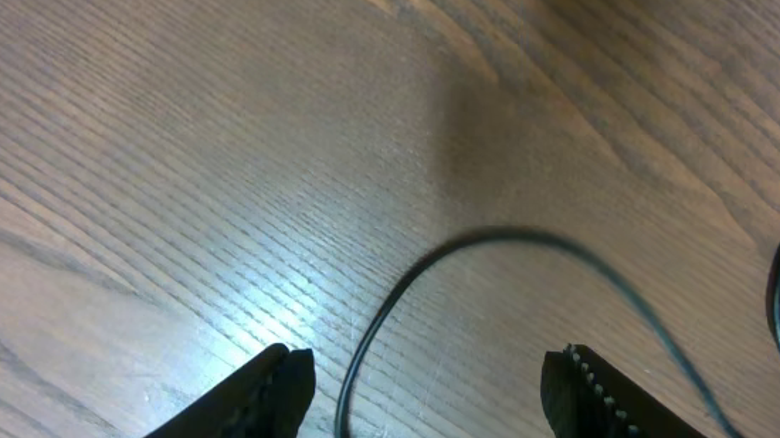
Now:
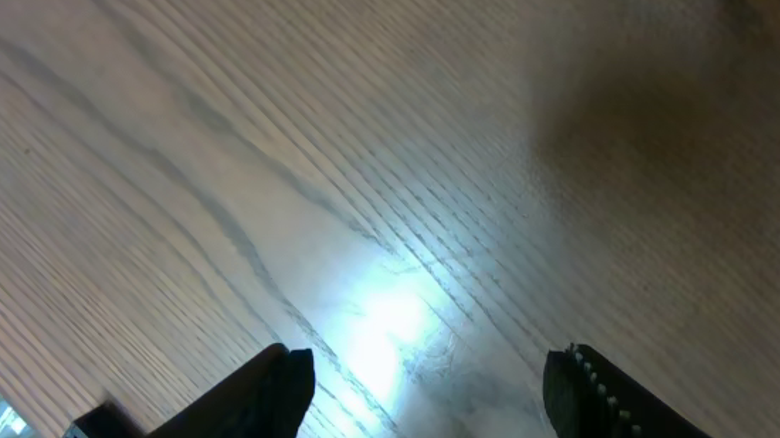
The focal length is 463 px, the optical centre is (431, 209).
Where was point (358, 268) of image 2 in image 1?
[120, 327]
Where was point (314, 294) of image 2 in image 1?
[75, 365]
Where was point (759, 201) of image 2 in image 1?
[478, 195]
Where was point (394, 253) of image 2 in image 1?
[159, 303]
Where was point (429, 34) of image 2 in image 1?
[153, 80]
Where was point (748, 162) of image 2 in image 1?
[462, 163]
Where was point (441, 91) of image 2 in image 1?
[176, 134]
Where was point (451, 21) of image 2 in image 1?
[174, 66]
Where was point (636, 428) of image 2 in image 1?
on the gripper
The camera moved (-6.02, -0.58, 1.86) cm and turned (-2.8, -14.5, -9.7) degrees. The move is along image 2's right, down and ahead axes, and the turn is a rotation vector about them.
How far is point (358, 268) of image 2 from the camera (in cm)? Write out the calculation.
Same point in image 1: (120, 327)
Lens distortion: small
With the camera's turn undone = (120, 327) rotated by (2.8, 14.5, 9.7) degrees = (258, 253)
Shift in x = 258 - 358 = -100 px
Pixels from centre = 258 - 431 = -173 px
Depth = (focal length * move right - pixels from centre * move ahead) / shift = (463 * (-6.02) - (-173) * 1.86) / (-100) = (-2787.26 - (-321.78)) / (-100) = -2465.48 / (-100) = 24.7 cm
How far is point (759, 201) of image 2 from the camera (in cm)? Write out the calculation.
Same point in image 1: (478, 195)
Lens distortion: small
With the camera's turn undone = (478, 195) rotated by (2.8, 14.5, 9.7) degrees = (606, 190)
Shift in x = 606 - 759 = -153 px
Pixels from centre = 606 - 431 = 175 px
Depth = (focal length * move right - pixels from centre * move ahead) / shift = (463 * (-6.02) - 175 * 1.86) / (-153) = (-2787.26 - 325.5) / (-153) = -3112.76 / (-153) = 20.3 cm
